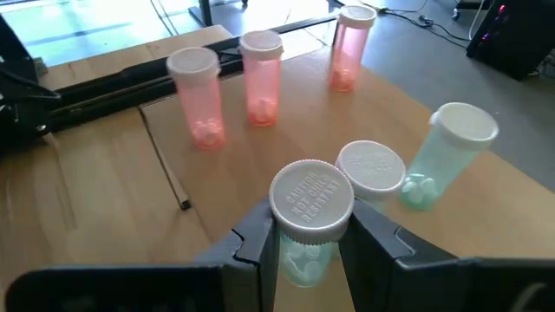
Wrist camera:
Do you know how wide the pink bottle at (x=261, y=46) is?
23mm

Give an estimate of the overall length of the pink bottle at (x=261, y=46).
65mm

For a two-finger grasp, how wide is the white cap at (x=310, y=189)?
26mm

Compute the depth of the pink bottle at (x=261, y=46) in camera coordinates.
167mm

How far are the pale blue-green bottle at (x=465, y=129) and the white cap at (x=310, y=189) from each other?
83mm

